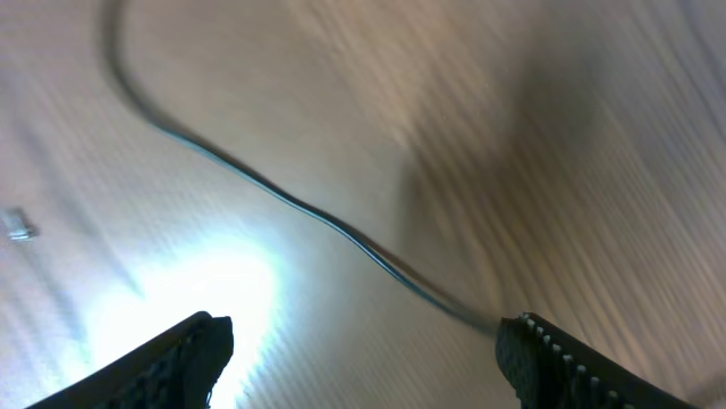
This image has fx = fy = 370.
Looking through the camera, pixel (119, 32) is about 238 millimetres away.
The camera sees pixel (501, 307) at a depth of 249 millimetres.
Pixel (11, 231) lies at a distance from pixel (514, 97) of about 341 millimetres.
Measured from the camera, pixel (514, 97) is 249 millimetres away.
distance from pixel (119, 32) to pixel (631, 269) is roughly 379 millimetres
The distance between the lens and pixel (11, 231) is 235 millimetres.
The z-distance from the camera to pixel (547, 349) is 77 millimetres.
